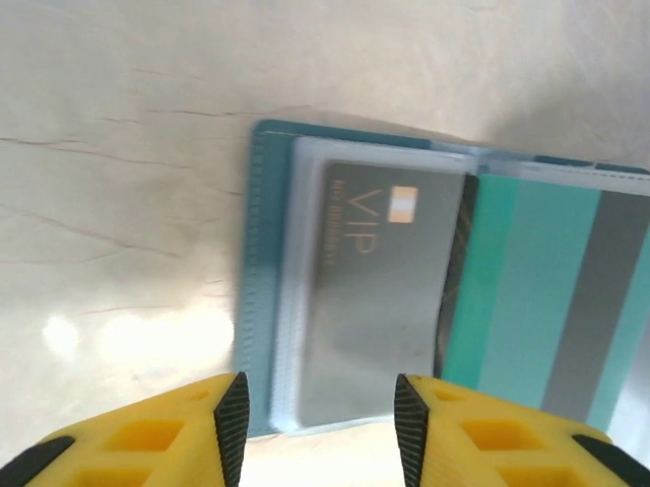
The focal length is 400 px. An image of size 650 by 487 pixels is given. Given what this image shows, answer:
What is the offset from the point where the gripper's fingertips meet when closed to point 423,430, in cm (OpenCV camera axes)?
(1.8, -0.1, -2.1)

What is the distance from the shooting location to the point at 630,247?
126 millimetres

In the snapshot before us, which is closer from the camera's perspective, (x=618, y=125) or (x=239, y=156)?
(x=239, y=156)

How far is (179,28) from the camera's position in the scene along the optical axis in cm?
10.4

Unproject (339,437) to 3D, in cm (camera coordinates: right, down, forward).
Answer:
(0.8, 7.6, 15.6)

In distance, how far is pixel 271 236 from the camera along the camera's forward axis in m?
0.120

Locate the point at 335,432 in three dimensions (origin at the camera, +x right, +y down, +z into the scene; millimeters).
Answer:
(6, 73, 155)

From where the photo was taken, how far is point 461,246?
0.435ft

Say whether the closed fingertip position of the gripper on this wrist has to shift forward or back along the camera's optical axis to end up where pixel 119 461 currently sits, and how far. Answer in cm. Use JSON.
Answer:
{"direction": "back", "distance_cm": 3.6}

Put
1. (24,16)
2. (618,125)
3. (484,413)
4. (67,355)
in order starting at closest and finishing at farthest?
(484,413), (24,16), (67,355), (618,125)

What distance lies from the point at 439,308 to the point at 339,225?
0.049 m

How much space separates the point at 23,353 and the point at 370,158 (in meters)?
0.117

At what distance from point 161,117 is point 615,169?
167 mm

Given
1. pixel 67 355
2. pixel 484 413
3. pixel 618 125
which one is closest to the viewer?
pixel 484 413

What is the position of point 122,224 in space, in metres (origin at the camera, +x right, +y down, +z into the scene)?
(-0.056, -0.006, 0.114)

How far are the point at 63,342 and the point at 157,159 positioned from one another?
6.2cm

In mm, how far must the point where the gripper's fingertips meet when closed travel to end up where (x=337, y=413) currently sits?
54

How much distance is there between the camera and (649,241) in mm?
126

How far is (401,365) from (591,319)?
6.6 cm

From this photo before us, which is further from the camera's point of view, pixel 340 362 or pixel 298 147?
pixel 340 362

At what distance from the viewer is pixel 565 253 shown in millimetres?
129

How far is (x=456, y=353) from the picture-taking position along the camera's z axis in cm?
14.3

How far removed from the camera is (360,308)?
0.429ft

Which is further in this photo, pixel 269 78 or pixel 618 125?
pixel 618 125

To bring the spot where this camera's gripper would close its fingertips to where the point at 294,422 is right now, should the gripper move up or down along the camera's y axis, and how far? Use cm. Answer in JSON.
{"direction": "down", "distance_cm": 2.5}

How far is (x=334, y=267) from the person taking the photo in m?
0.123

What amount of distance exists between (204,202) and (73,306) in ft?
0.161
